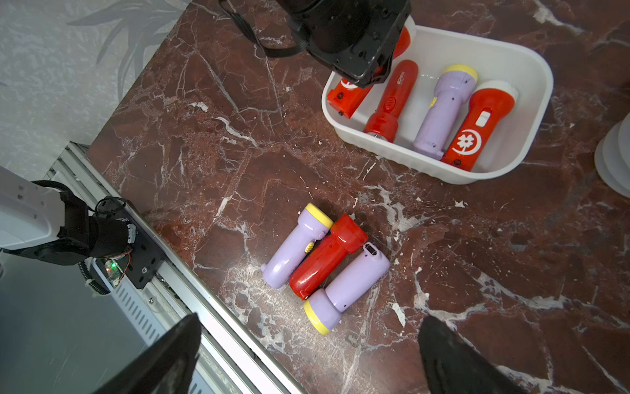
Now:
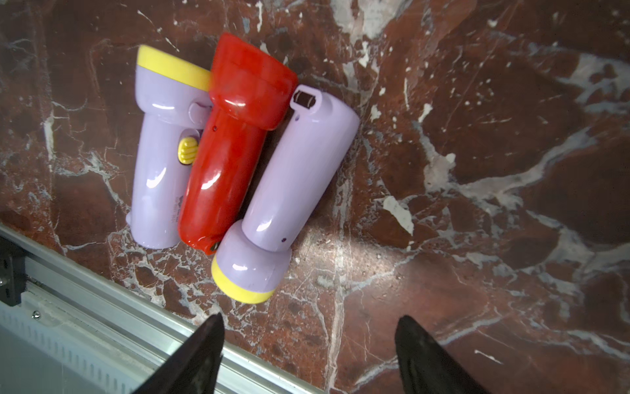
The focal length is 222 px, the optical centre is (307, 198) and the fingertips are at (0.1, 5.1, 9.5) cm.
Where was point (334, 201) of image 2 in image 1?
[368, 295]
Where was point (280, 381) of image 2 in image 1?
out of view
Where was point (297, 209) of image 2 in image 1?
[355, 293]
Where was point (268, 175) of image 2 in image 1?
[345, 273]
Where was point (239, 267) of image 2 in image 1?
[322, 311]
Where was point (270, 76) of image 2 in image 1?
[359, 235]
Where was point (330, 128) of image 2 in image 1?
[378, 264]
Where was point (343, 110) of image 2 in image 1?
[385, 260]
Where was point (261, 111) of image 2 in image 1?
[350, 246]
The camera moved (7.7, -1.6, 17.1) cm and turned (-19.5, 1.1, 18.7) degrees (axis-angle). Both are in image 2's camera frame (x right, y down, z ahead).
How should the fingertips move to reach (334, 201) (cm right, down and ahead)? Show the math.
In image 1: (368, 295)
Lens distortion: small, but non-square pixels can throw off triangulation
Estimated depth: about 15.2 cm
Right of the camera = (x - centre x) * depth / focal length = (334 - 307) * 15.2 / 222 = 1.8 cm
Down from the camera = (y - centre y) * depth / focal length = (201 - 198) * 15.2 / 222 = 0.2 cm
From the fingertips = (right, down, depth) - fingertips = (1.8, 0.2, 15.2) - (0.1, 5.1, 9.5) = (1.7, -4.9, 5.7) cm
Between the fingers? no
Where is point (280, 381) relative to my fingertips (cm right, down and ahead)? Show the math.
In image 1: out of view, so can't triangulate
Estimated depth: about 19.0 cm
Right of the camera: about -2.3 cm
Down from the camera: about 14.6 cm
From the fingertips = (right, down, depth) - fingertips = (-2.3, 14.6, 19.0) - (0.1, 5.1, 9.5) = (-2.4, 9.5, 9.5) cm
Between the fingers? no
